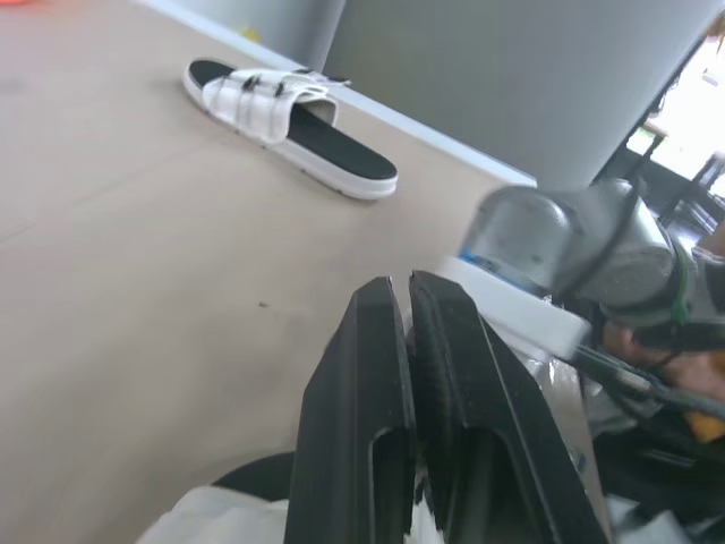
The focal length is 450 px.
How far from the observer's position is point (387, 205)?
47.3 cm

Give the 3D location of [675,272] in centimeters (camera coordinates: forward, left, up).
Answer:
(28.2, -19.7, 0.1)

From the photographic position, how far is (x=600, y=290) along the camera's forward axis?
11.43 inches

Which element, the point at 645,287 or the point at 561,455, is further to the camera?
the point at 645,287

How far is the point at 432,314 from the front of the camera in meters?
0.074

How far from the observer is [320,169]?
0.432 meters

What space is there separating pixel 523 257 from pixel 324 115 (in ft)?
1.147

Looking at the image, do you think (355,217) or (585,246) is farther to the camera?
(355,217)

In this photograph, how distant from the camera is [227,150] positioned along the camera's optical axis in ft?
1.486

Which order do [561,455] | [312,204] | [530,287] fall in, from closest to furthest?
[561,455], [530,287], [312,204]

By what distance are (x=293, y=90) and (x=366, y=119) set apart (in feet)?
0.850

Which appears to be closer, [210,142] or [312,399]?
[312,399]

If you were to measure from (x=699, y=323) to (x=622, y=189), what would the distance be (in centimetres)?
11.0

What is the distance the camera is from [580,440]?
0.312 m

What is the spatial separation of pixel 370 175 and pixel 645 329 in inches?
10.54

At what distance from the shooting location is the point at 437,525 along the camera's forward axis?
6.7cm

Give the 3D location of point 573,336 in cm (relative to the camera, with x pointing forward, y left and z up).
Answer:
(18.2, -8.5, -2.5)

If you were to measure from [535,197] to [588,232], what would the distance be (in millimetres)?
53

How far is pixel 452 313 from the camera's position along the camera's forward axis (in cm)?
7.3

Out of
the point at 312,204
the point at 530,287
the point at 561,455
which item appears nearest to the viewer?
the point at 561,455

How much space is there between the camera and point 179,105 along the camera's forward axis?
19.24 inches

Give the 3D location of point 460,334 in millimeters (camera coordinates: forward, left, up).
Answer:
(68, -14, -9)

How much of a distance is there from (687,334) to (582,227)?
0.123 m
